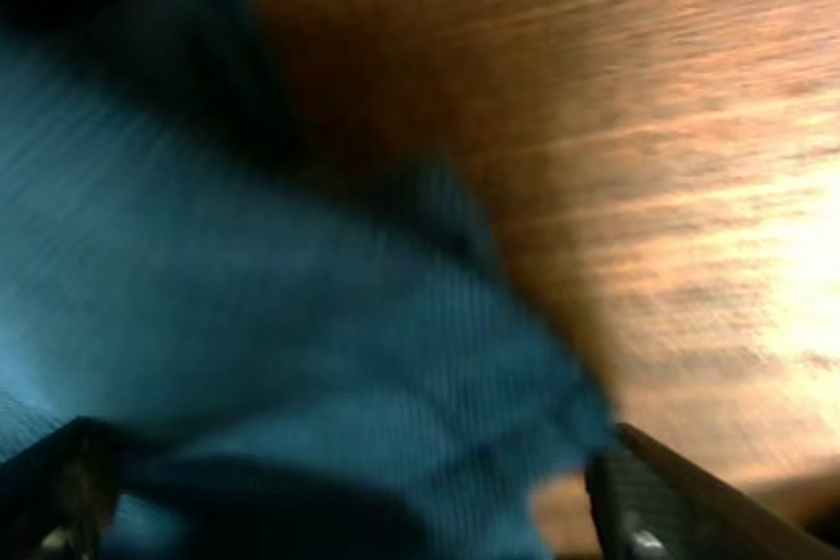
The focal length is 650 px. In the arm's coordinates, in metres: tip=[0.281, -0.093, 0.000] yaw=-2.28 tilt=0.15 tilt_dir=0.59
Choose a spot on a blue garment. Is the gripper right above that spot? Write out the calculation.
Blue garment: pixel (26, 259)
Where the gripper would land: (357, 425)
Gap right in the image ≈ -0.047 m
Gap up in the image ≈ 0.028 m
Image right, in the arm's axes = (cos(yaw), sin(yaw)) = (cos(-2.28), sin(-2.28)) = (-0.651, -0.759)
Image up, in the arm's axes = (-sin(yaw), cos(yaw)) = (0.759, -0.651)
Move = gap right × image right + gap up × image up = -0.047 × (-0.651, -0.759) + 0.028 × (0.759, -0.651) = (0.052, 0.017) m
Target = tip + move = (0.281, -0.093) + (0.052, 0.017) = (0.333, -0.076) m
Length of the move = √(0.052² + 0.017²) = 0.055 m
Lined up (within 0.02 m)? 0.055 ≥ 0.02, so no
